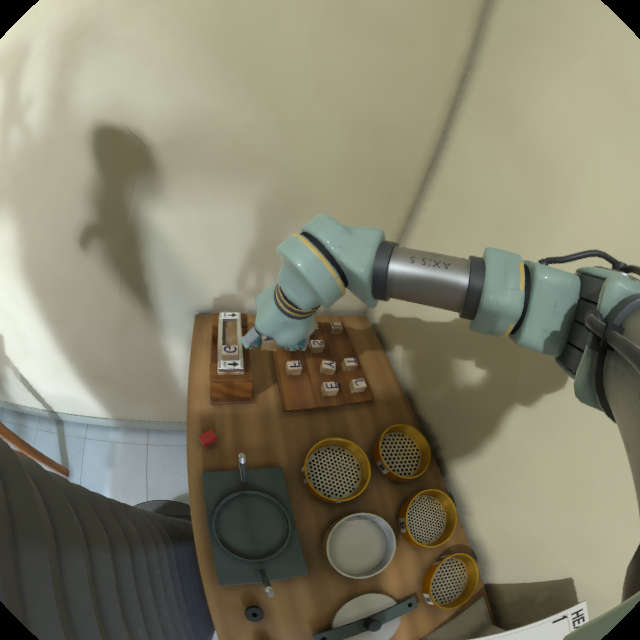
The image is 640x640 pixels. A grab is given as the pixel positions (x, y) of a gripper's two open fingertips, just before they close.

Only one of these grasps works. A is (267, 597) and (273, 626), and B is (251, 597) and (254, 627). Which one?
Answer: B

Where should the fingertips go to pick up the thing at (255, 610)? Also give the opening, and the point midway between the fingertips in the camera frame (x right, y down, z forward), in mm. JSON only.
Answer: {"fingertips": [[237, 611], [270, 612]], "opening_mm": 51, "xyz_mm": [-100, 444, 194]}

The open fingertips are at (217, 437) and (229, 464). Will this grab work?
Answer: No

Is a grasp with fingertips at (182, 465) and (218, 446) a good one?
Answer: No

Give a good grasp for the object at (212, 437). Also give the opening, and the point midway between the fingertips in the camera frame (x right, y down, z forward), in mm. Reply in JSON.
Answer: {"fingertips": [[203, 429], [214, 448]], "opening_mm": 42, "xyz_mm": [-203, 217, 402]}

